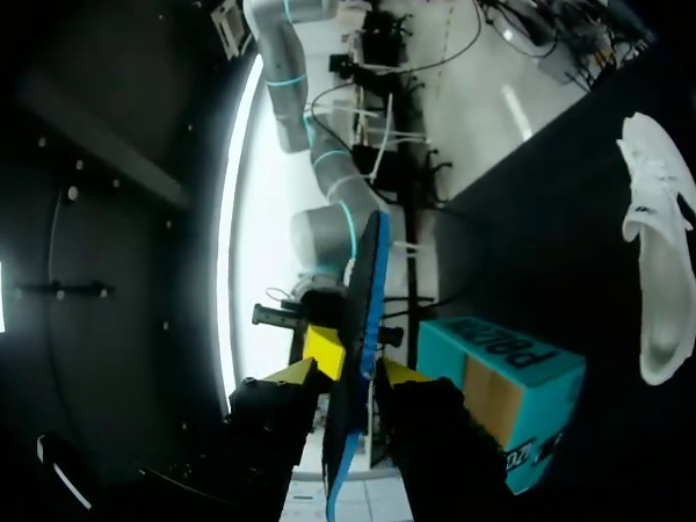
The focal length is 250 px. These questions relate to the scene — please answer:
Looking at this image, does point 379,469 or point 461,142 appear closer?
point 461,142

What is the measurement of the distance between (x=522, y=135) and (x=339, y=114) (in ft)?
9.85

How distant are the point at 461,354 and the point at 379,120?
3.80 metres

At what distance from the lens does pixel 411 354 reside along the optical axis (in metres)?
3.06

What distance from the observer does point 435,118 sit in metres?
2.23

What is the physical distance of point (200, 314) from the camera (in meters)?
2.63

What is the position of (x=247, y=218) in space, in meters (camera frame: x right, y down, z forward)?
(-1.367, -0.582, 3.119)

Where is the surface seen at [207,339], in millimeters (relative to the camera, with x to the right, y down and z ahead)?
(-1784, 978, 2619)

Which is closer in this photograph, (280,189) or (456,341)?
(456,341)

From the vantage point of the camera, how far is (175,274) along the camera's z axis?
2.60 meters

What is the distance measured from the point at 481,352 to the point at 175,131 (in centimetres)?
372.4

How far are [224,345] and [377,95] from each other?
3579 mm

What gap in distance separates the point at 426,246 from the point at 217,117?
11.383 feet

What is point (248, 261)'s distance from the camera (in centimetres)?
306.2

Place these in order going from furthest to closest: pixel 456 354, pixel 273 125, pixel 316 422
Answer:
pixel 273 125 > pixel 316 422 > pixel 456 354

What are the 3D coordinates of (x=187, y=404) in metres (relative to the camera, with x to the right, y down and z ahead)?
(-2.177, 1.910, 2.353)

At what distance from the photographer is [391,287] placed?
306.3 cm

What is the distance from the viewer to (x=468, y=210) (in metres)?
0.62

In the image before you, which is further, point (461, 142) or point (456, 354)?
point (461, 142)

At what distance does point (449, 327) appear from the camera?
0.51 m

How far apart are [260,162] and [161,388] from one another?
3.32 m

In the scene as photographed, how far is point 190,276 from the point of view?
2.65m

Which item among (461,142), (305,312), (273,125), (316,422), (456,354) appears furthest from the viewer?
(273,125)
